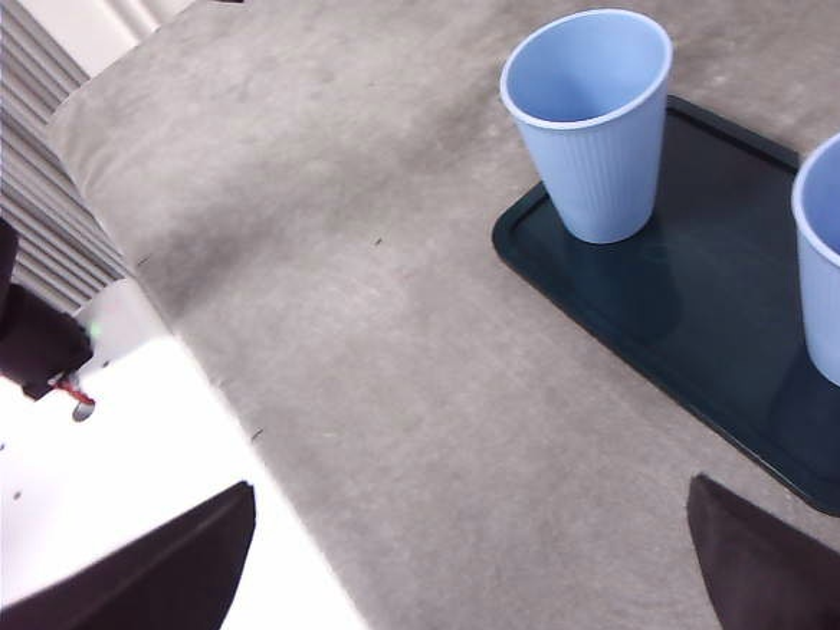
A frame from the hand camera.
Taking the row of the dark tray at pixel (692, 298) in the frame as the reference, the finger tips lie below it.
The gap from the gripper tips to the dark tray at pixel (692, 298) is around 11 inches.
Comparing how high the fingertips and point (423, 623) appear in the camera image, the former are higher.
